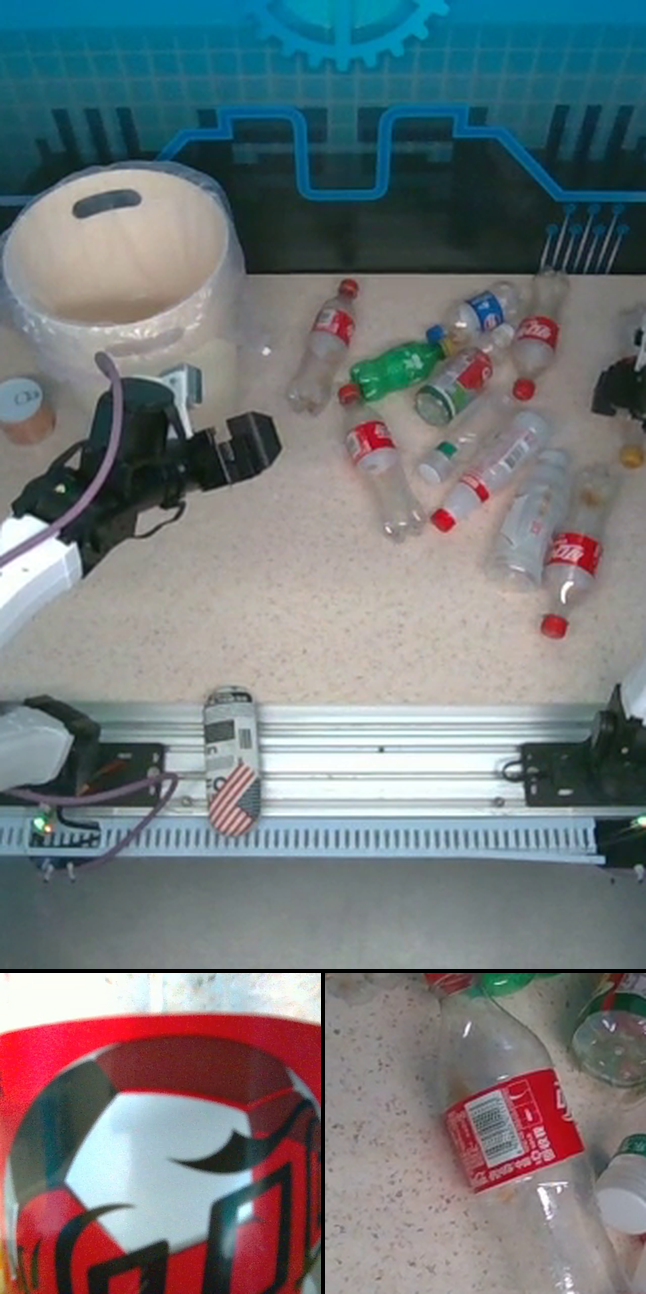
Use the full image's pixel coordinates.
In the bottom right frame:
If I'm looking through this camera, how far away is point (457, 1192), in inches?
13.6 inches.
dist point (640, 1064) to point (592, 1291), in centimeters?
15.2 centimeters.
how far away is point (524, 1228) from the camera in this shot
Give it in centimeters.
31.6 centimeters.
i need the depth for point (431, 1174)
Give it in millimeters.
339 millimeters.
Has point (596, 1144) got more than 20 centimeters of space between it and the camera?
Yes.
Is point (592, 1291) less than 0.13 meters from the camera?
No.
